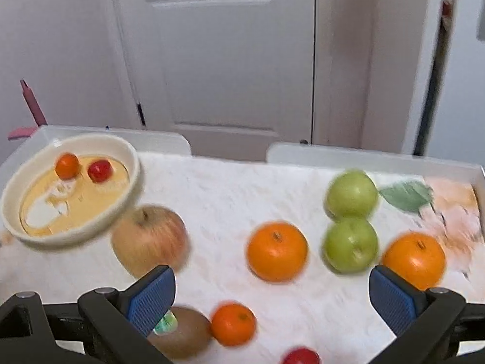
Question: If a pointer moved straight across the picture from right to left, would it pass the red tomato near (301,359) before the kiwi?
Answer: yes

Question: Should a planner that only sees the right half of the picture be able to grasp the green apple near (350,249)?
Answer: yes

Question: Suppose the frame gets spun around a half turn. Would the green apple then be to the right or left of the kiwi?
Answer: left

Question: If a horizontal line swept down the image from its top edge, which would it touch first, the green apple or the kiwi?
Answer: the green apple

